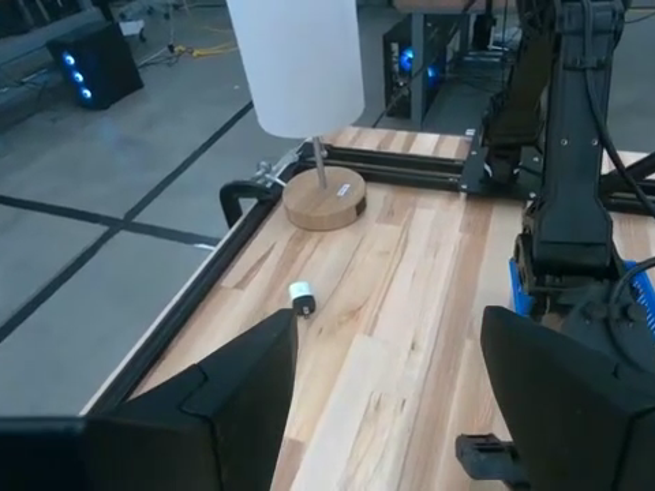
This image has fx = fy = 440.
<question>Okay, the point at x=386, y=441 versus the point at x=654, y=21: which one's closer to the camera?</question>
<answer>point at x=386, y=441</answer>
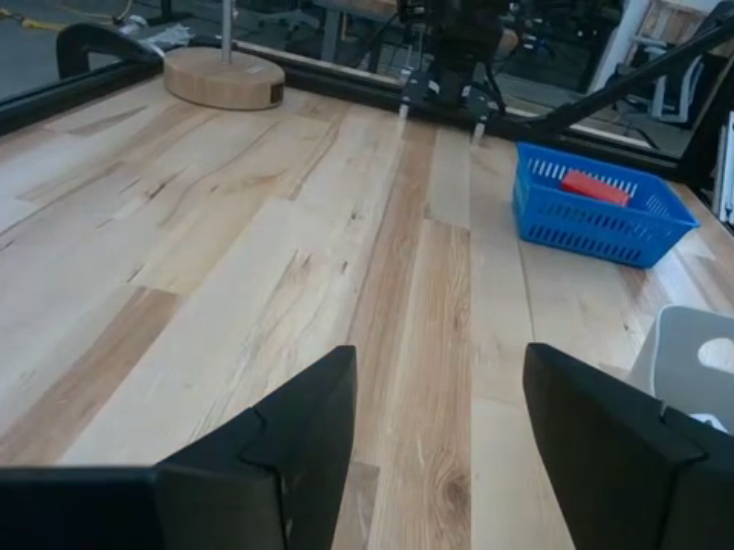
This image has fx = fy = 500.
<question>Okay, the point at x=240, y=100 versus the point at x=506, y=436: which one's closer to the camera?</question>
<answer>point at x=506, y=436</answer>
